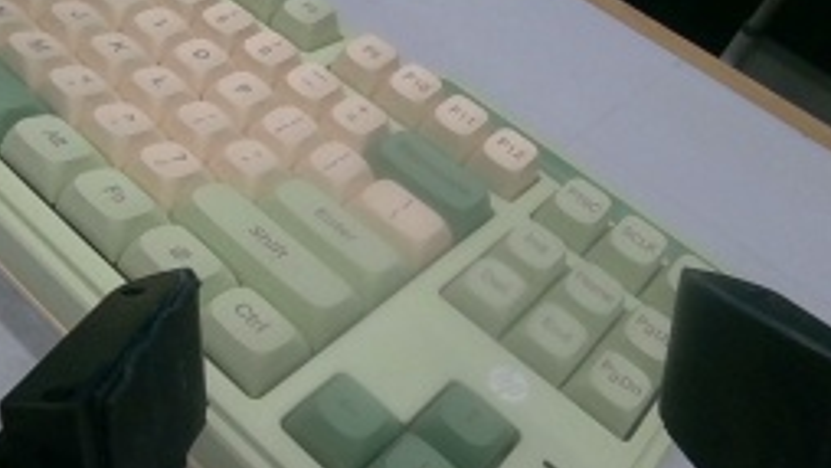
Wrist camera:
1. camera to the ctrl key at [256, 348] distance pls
15.0 cm.
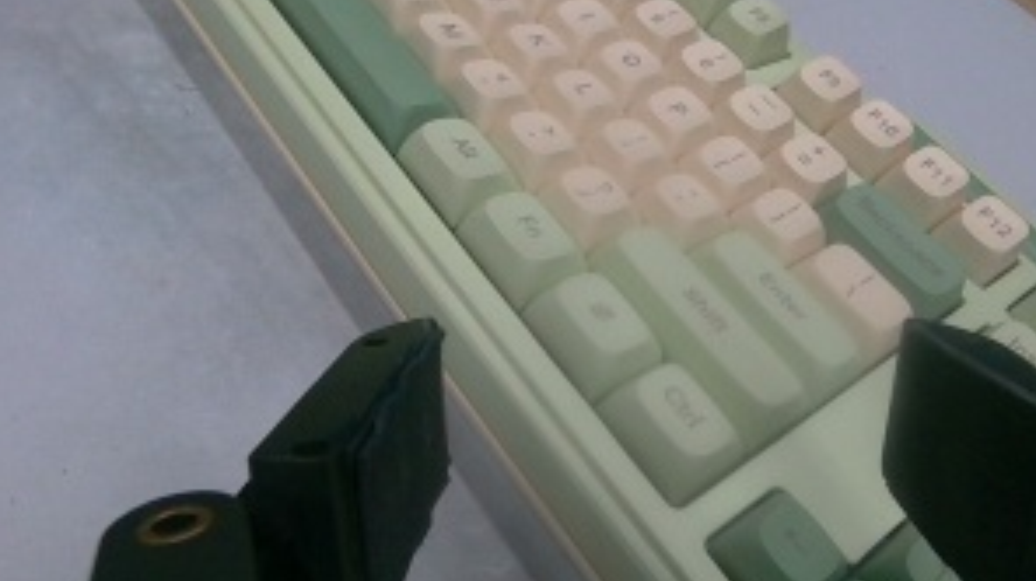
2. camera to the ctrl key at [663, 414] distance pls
13.3 cm.
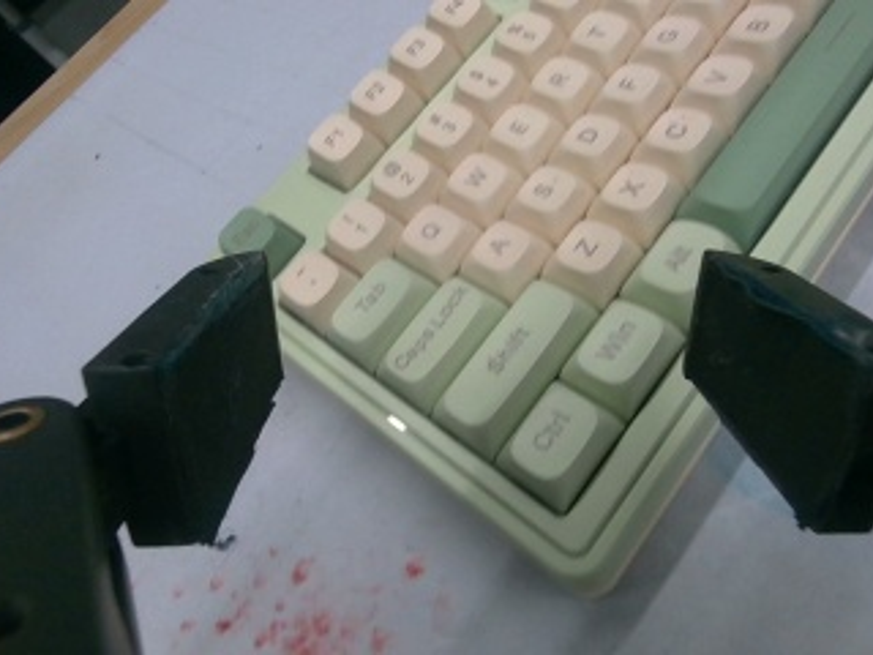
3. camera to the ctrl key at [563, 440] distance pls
11.7 cm.
